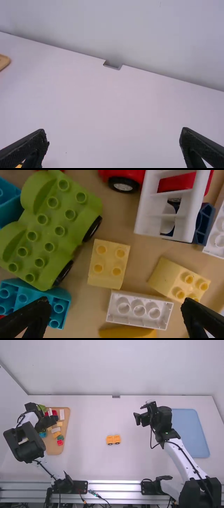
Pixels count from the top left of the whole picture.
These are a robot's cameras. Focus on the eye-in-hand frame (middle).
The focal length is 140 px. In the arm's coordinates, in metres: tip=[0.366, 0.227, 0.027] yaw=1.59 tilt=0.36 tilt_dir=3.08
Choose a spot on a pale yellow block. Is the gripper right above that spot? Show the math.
Pale yellow block: at (109, 263)
Spot straight below the gripper: (114, 288)
Offset right in the image ≈ -0.005 m
Offset up in the image ≈ 0.024 m
Image right, in the arm's axes = (cos(yaw), sin(yaw)) = (cos(1.59), sin(1.59)) = (-0.019, 1.000)
Image up, in the arm's axes = (-sin(yaw), cos(yaw)) = (-1.000, -0.019)
Move = offset right × image right + offset up × image up = -0.005 × (-0.019, 1.000) + 0.024 × (-1.000, -0.019) = (-0.024, -0.005) m
New position = tip + move = (0.366, 0.227) + (-0.024, -0.005) = (0.342, 0.222) m
Length of the move = √((-0.024)² + (-0.005)²) = 0.025 m
Lined up (within 0.02 m)? 0.025 ≥ 0.02, so no
